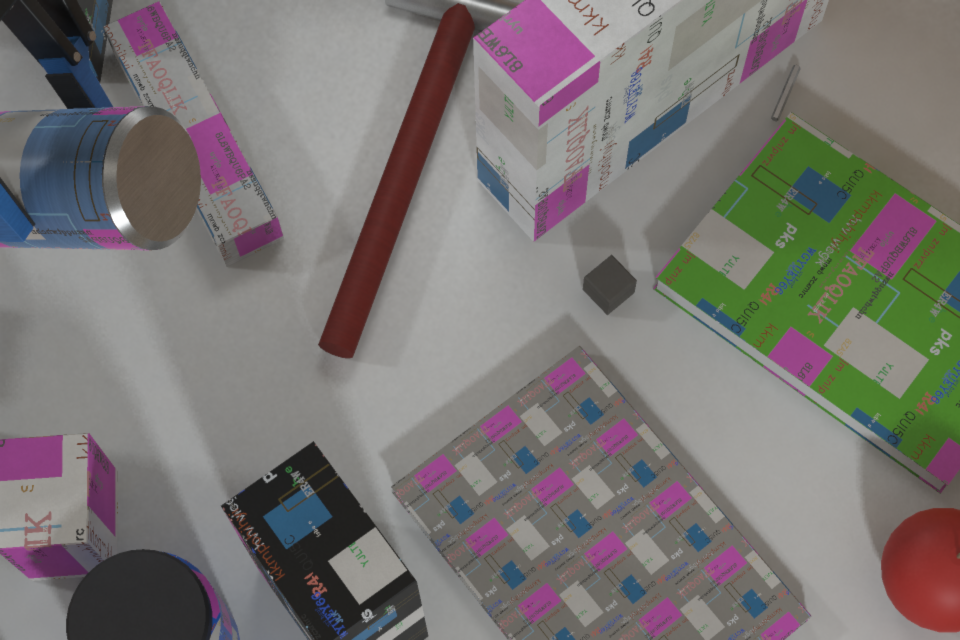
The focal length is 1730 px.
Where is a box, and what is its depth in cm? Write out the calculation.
Position in the image: (220, 154)
Opposite edges: (132, 14), (257, 251)
Span in the image = √((257 − 132)² + (251 − 14)²) = 268 px
True span ≈ 19.3 cm
Depth = focal length × true span ÷ span in the image = 1730 × 19.3 ÷ 268 = 124.6 cm
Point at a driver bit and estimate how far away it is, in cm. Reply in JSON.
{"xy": [785, 93], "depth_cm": 121.6}
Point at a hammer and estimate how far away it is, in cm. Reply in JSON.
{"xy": [405, 162], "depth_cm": 117.8}
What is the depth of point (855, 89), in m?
1.222
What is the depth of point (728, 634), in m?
1.070
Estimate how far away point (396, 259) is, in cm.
118.0
